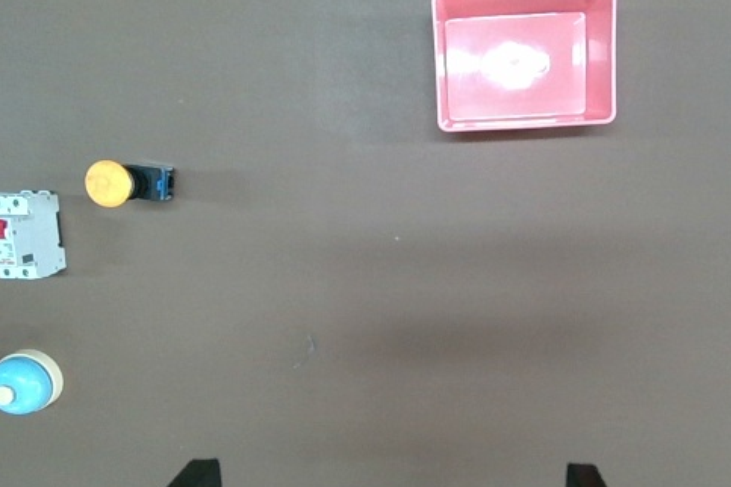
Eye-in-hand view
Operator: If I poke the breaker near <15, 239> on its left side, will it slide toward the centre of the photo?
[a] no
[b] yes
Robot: b
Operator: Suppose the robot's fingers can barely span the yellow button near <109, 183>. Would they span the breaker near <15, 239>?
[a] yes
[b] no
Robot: b
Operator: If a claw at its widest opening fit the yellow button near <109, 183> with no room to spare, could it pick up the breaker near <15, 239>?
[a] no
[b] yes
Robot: a
